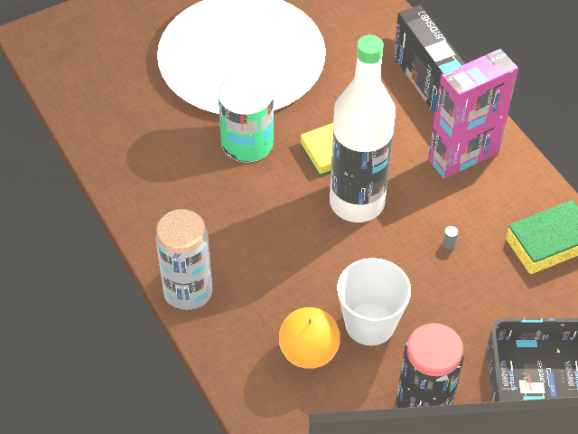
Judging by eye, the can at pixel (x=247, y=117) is 1.59m from the camera.
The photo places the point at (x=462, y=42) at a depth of 2.76m.
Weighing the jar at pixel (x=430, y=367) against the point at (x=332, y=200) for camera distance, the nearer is the jar at pixel (x=430, y=367).
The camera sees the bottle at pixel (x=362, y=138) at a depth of 1.47m.
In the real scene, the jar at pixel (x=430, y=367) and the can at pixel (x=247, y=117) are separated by 0.46m, point to point.
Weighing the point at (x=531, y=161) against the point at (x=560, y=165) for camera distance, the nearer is the point at (x=531, y=161).
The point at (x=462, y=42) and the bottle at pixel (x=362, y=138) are 1.37m apart.
